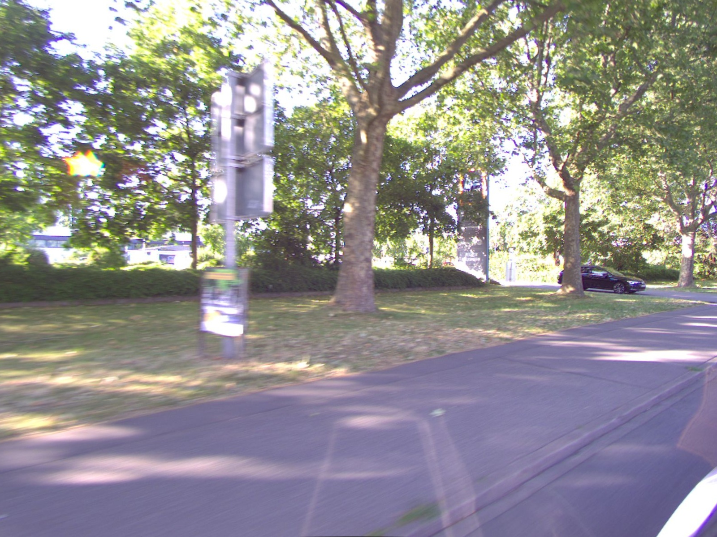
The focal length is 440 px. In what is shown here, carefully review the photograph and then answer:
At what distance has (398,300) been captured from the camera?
16695mm

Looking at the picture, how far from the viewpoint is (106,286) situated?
13.9 meters

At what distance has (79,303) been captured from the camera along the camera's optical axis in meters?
13.2

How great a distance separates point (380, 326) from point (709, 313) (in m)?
11.3

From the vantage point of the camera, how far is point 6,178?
16.1 meters

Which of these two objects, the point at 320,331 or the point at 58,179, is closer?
the point at 320,331

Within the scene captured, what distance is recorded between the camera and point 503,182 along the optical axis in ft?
84.6

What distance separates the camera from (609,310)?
45.2 feet

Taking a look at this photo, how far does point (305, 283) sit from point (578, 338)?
1196cm

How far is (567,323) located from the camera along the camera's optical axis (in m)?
10.5

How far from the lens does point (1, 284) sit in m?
12.2

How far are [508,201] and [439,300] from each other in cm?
5335

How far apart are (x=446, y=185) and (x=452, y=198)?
10.6 feet

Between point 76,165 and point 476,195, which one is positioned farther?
point 476,195

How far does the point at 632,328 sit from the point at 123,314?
11.9m

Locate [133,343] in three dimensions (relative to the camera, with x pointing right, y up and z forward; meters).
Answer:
(-3.66, -1.19, 7.24)

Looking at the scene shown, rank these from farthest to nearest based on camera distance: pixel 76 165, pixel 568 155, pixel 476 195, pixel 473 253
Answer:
pixel 473 253, pixel 476 195, pixel 568 155, pixel 76 165

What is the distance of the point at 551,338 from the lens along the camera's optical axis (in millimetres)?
8708

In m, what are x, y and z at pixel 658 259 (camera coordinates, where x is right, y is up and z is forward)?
(35.04, 0.97, 52.22)

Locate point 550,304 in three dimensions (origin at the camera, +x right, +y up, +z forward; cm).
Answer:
(727, -130, 1685)

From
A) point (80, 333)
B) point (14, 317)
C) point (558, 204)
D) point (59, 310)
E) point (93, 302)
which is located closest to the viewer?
point (80, 333)

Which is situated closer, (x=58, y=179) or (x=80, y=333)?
(x=80, y=333)

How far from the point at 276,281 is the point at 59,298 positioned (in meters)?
7.35
